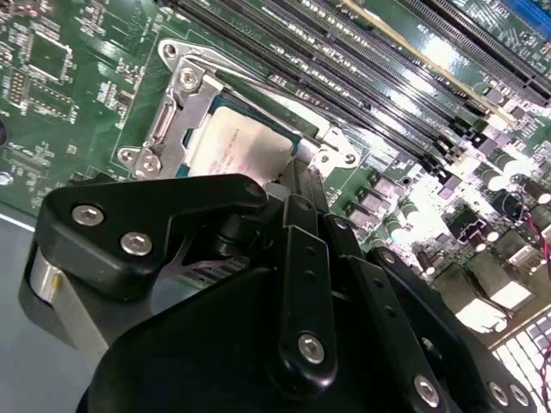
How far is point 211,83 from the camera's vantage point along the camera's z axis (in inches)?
5.72

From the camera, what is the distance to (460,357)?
90 millimetres

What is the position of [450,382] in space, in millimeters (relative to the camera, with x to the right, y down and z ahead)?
(46, 47, 88)

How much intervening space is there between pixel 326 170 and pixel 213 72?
0.07m

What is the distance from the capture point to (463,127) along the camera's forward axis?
154 mm

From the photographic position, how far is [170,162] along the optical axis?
16.5cm

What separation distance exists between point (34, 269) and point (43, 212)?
0.051 feet

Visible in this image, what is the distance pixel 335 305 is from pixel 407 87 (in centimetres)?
10.5

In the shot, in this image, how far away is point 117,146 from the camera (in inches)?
6.63

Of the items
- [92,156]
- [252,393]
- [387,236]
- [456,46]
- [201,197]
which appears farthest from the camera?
[387,236]

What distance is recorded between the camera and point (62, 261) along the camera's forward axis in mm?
71

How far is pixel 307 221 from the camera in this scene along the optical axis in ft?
0.38

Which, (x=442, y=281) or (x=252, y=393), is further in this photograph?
(x=442, y=281)

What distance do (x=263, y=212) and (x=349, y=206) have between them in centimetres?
7.8

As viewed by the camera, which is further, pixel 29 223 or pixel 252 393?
pixel 29 223

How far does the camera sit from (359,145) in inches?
6.46

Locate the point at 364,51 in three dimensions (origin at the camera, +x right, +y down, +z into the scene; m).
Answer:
(0.038, -0.064, 0.141)

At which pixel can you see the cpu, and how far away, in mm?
[237, 146], 158 mm
